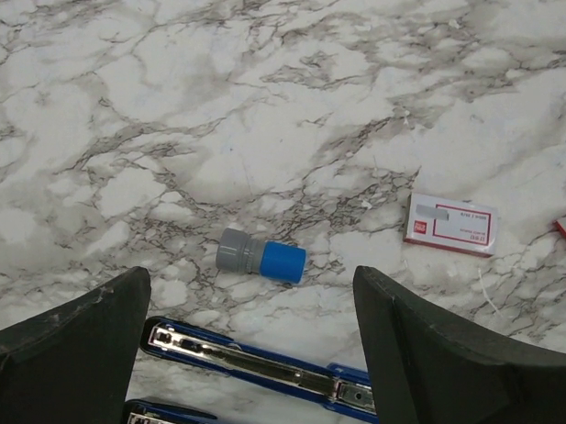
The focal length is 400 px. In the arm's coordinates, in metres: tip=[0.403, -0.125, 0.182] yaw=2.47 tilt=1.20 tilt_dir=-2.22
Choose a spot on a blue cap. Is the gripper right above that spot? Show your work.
Blue cap: at (283, 261)
Going straight down, the gripper lands at: (271, 319)
Offset right in the picture ≈ 0.011 m
Offset up in the picture ≈ 0.039 m
Picture right, in the arm's axes = (cos(yaw), sin(yaw)) = (cos(2.47), sin(2.47)) = (-0.783, 0.622)
Picture up, in the arm's axes = (-sin(yaw), cos(yaw)) = (-0.622, -0.783)
Move = offset right × picture right + offset up × picture up = 0.011 × (-0.783, 0.622) + 0.039 × (-0.622, -0.783) = (-0.033, -0.024) m
New position = tip + move = (0.403, -0.125) + (-0.033, -0.024) = (0.370, -0.149) m
Distance to move = √((-0.033)² + (-0.024)²) = 0.041 m
Lined up (within 0.02 m)? 0.041 ≥ 0.02, so no
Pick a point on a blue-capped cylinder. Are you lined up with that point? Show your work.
Blue-capped cylinder: at (248, 256)
Going straight down, the gripper lands at: (271, 319)
Offset right in the picture ≈ -0.016 m
Offset up in the picture ≈ 0.042 m
Picture right, in the arm's axes = (cos(yaw), sin(yaw)) = (cos(2.47), sin(2.47)) = (-0.783, 0.622)
Picture up, in the arm's axes = (-sin(yaw), cos(yaw)) = (-0.622, -0.783)
Move = offset right × picture right + offset up × picture up = -0.016 × (-0.783, 0.622) + 0.042 × (-0.622, -0.783) = (-0.014, -0.043) m
New position = tip + move = (0.403, -0.125) + (-0.014, -0.043) = (0.389, -0.168) m
Distance to move = √((-0.014)² + (-0.043)²) = 0.045 m
Lined up (within 0.02 m)? 0.045 ≥ 0.02, so no
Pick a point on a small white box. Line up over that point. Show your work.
Small white box: at (450, 225)
Going straight down, the gripper lands at: (271, 319)
Offset right in the picture ≈ 0.142 m
Offset up in the picture ≈ 0.069 m
Picture right, in the arm's axes = (cos(yaw), sin(yaw)) = (cos(2.47), sin(2.47)) = (-0.783, 0.622)
Picture up, in the arm's axes = (-sin(yaw), cos(yaw)) = (-0.622, -0.783)
Move = offset right × picture right + offset up × picture up = 0.142 × (-0.783, 0.622) + 0.069 × (-0.622, -0.783) = (-0.154, 0.034) m
New position = tip + move = (0.403, -0.125) + (-0.154, 0.034) = (0.249, -0.091) m
Distance to move = √((-0.154)² + 0.034²) = 0.158 m
Lined up before the move (within 0.02 m)? 0.158 ≥ 0.02, so no
